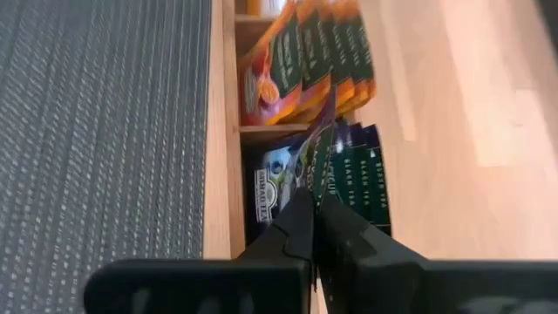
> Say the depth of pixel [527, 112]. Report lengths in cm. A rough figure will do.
It's 25 cm away.
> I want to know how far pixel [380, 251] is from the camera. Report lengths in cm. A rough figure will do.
I'd estimate 6 cm.
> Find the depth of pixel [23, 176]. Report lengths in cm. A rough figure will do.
Roughly 19 cm.
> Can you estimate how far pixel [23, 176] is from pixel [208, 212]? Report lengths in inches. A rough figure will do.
About 5 in.
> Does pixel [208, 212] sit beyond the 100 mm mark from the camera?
yes
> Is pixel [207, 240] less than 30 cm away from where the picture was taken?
yes
